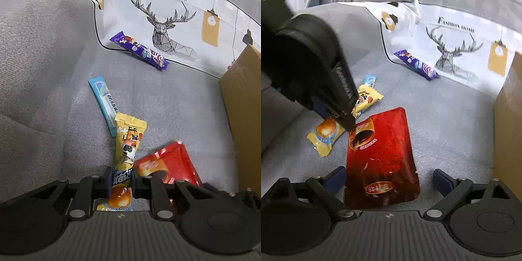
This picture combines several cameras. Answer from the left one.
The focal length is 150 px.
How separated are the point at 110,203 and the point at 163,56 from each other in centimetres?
27.6

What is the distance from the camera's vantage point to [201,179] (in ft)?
0.65

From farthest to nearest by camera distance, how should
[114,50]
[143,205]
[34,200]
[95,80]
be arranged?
[114,50], [95,80], [143,205], [34,200]

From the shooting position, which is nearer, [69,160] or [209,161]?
[69,160]

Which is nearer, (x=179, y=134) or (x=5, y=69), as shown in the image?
(x=5, y=69)

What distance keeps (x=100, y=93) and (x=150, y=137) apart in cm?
10.3

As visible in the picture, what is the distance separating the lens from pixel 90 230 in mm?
48

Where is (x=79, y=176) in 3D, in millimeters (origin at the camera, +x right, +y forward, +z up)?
(-63, 171, -56)

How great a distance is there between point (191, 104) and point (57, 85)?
0.23 meters

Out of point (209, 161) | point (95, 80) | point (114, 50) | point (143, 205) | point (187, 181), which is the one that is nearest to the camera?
point (187, 181)

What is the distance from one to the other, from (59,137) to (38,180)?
0.06 meters

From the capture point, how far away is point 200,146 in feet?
0.74

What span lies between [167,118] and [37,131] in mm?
186

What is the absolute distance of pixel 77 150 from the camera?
18.6 centimetres

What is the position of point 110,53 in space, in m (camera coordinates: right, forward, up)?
(-0.040, 0.276, 0.160)

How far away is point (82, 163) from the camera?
0.18 metres

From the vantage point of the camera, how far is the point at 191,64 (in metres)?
0.32

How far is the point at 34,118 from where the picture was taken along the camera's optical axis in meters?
0.12

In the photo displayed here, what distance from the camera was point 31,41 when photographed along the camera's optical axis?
3.31 inches

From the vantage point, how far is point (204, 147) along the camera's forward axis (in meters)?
0.23

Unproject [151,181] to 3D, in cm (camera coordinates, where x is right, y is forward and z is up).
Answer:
(1.5, 9.9, -3.5)

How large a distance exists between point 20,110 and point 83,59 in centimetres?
16.3

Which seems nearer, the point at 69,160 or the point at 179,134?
the point at 69,160
